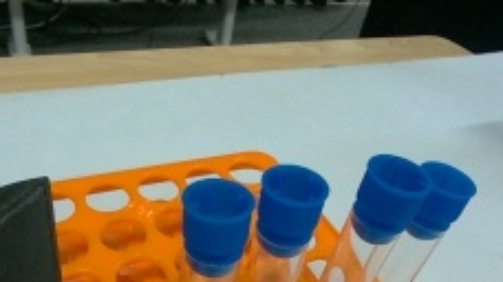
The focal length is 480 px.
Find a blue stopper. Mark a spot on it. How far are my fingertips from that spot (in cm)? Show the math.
Where the fingertips would meet: at (291, 207), depth ≈ 11.2 cm
Blue stopper: at (217, 197), depth ≈ 10.9 cm
Ahead = object depth - fingertip depth = 10.9 - 11.2 = -0.3 cm
Right of the fingertips ≈ -1.7 cm
Down from the fingertips ≈ -0.2 cm
Distance = √(ahead² + right² + down²) = √((-0.3)² + (-1.7)² + (-0.2)²) = 1.7 cm
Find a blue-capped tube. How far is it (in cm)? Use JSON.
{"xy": [393, 183], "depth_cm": 12.1}
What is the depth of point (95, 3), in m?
2.017
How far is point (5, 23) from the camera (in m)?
1.775
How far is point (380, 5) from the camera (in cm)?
148.6
